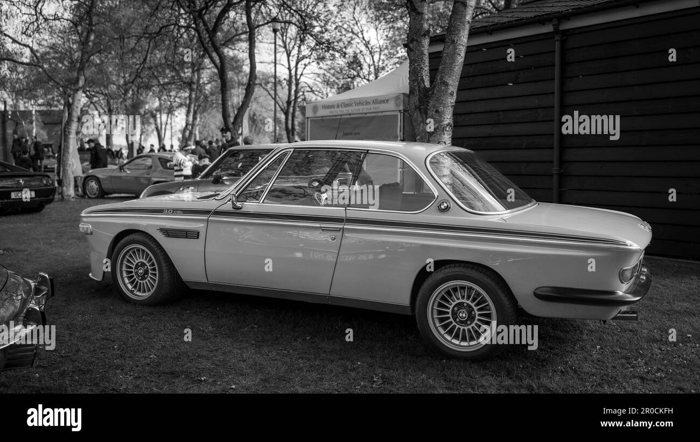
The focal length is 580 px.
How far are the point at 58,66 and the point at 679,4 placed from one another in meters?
24.1

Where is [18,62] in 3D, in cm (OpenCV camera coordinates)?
(-938, -447, 1634)

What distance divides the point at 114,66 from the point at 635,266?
2623 centimetres

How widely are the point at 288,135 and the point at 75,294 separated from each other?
33.8 m

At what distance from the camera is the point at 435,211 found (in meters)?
4.25

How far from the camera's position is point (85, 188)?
687 inches

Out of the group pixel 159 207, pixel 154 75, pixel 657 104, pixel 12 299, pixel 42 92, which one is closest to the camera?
pixel 12 299

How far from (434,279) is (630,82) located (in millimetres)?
6123

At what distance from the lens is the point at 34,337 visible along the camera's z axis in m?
3.21

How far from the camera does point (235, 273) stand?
5039 mm

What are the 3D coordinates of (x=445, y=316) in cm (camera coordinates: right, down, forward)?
(70, 70, 421)

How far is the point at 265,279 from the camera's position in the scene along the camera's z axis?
4.90 m

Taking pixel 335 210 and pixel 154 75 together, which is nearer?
pixel 335 210

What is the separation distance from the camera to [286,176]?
4.96 meters

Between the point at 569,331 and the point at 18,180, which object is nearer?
the point at 569,331

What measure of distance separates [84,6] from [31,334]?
15.5 metres

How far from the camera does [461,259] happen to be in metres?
4.11

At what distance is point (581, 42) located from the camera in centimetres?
904

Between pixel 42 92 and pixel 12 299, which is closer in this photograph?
pixel 12 299

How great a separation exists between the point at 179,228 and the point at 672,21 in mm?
7196

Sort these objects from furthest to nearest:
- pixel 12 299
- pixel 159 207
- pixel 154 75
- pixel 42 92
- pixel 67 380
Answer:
pixel 42 92 → pixel 154 75 → pixel 159 207 → pixel 67 380 → pixel 12 299

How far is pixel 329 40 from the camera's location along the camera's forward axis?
1867 cm

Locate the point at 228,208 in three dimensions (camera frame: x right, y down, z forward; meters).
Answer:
(-1.07, -0.11, 5.07)
